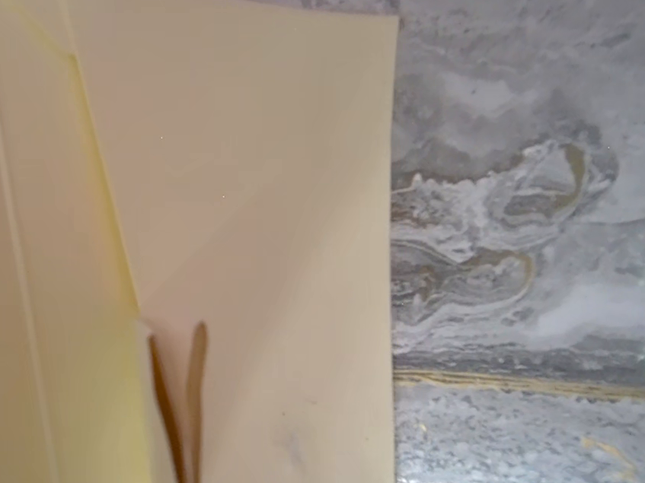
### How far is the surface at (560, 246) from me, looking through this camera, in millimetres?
163 mm

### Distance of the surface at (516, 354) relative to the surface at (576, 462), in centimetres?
3.5 cm

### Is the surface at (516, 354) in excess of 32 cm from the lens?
No

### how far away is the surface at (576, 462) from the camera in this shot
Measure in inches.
6.7 in

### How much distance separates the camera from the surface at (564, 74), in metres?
0.156 m

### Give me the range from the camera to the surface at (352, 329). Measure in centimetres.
17.0 cm

